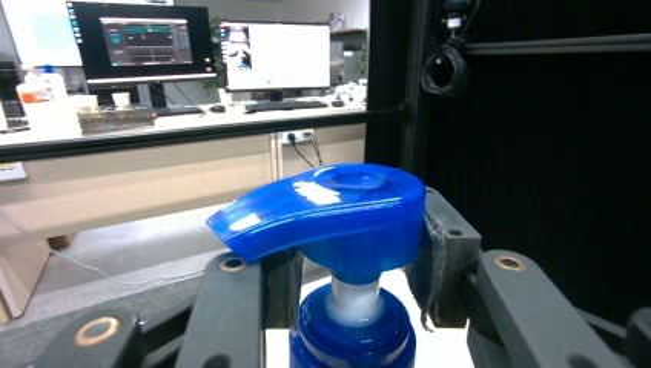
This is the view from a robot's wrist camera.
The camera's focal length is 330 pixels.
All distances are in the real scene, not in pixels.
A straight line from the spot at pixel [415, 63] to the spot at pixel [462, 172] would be 0.48 m long.
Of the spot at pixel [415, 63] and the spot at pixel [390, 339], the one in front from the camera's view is the spot at pixel [390, 339].
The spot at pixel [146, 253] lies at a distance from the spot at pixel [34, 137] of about 0.86 m.
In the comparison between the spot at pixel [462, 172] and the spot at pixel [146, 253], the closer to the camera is the spot at pixel [462, 172].
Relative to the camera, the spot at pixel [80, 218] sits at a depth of 1.37 m.
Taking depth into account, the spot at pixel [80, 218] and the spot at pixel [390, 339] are 1.65 m apart.
